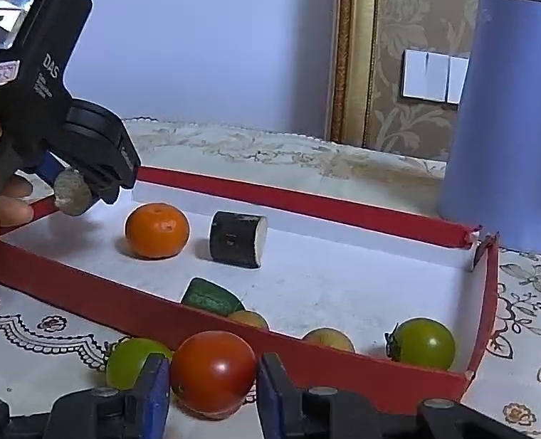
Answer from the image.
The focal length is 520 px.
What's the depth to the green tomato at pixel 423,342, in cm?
25.2

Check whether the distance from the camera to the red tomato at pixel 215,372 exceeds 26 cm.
nope

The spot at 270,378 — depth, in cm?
11.6

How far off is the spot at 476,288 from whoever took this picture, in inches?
13.4

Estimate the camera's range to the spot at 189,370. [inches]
5.2

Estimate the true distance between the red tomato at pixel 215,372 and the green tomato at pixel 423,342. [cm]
15.3

